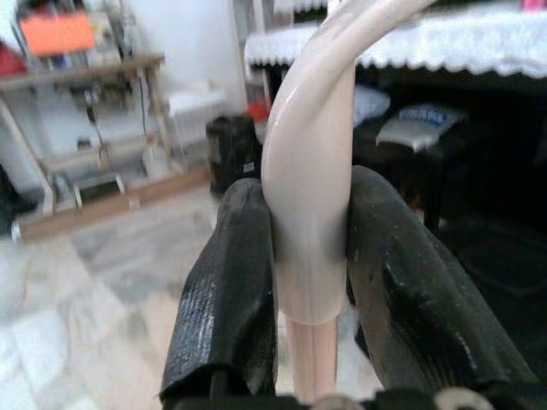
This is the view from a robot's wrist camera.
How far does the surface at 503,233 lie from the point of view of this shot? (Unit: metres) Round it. 0.91 metres
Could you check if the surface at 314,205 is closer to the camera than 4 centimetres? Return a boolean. False
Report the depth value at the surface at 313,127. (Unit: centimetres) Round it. 7 centimetres
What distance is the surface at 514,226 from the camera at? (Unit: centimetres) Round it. 92 centimetres
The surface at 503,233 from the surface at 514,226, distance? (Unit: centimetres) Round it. 5 centimetres
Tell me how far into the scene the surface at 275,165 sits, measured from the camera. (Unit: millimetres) 76 millimetres
